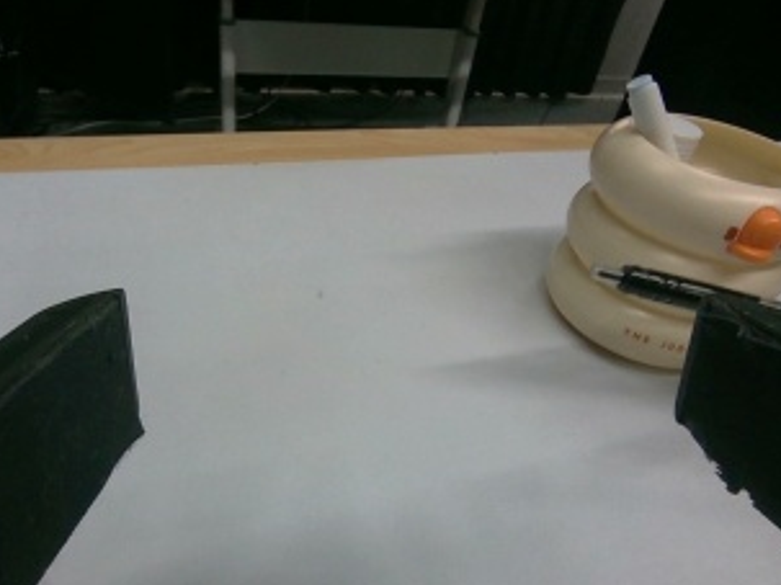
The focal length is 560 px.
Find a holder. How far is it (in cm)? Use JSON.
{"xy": [697, 240], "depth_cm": 22.8}
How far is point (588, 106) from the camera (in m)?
2.481
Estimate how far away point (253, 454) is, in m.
0.212
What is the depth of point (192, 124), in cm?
181.8
